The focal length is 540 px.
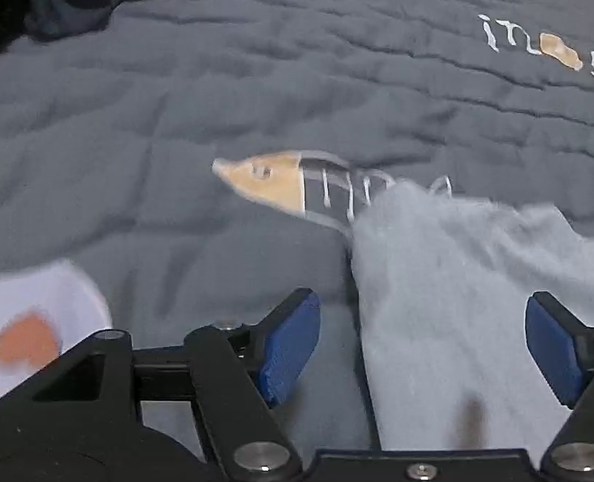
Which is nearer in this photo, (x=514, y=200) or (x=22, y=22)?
(x=22, y=22)

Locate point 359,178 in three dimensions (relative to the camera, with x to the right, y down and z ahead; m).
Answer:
(0.033, -0.034, 0.288)

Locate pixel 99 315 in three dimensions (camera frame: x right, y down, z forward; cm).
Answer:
(-7.6, 2.9, 19.6)

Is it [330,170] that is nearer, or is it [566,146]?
[330,170]

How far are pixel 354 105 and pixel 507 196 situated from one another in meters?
0.112

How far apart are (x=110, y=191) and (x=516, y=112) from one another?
311mm

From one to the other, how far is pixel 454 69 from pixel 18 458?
0.409 meters

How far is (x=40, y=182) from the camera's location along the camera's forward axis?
22.4 centimetres

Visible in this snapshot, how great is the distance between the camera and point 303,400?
0.658 ft

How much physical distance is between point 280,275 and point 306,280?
0.037 ft

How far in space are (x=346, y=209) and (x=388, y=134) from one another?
0.257ft

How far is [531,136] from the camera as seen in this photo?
37.2 cm

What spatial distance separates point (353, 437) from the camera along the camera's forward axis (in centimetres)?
19.6

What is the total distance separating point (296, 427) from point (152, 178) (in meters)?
0.126

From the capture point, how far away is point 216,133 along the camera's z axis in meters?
0.275

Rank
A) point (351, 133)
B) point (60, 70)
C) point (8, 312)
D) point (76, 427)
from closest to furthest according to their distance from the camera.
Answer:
point (76, 427) → point (8, 312) → point (60, 70) → point (351, 133)

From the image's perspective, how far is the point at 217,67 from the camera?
0.311 m

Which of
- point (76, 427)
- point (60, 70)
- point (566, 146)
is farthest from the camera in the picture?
point (566, 146)

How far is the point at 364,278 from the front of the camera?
233 millimetres

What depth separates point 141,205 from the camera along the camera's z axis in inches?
9.21

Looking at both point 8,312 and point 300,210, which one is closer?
point 8,312

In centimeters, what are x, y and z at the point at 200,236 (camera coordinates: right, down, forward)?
(-4.2, -0.1, 23.4)

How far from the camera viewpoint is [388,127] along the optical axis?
1.059 feet
